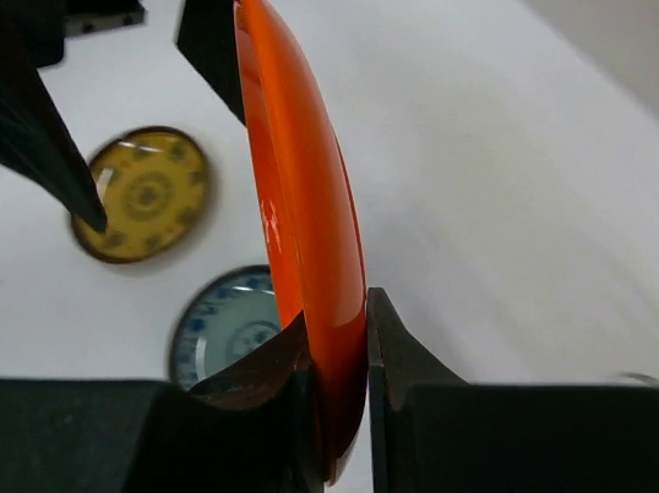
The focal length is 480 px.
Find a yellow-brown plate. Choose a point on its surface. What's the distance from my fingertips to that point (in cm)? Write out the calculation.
Where the fingertips would meet: at (351, 299), depth ≈ 14.9 cm
Yellow-brown plate: at (145, 193), depth ≈ 48.4 cm
Ahead = object depth - fingertip depth = 48.4 - 14.9 = 33.5 cm
Right of the fingertips ≈ -22.2 cm
Down from the fingertips ≈ -6.3 cm
Distance = √(ahead² + right² + down²) = √(33.5² + (-22.2)² + (-6.3)²) = 40.7 cm
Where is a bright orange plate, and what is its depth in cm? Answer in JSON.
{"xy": [300, 193], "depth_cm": 10.7}
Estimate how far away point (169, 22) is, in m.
0.573
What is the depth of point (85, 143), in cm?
52.4
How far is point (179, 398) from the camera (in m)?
0.037
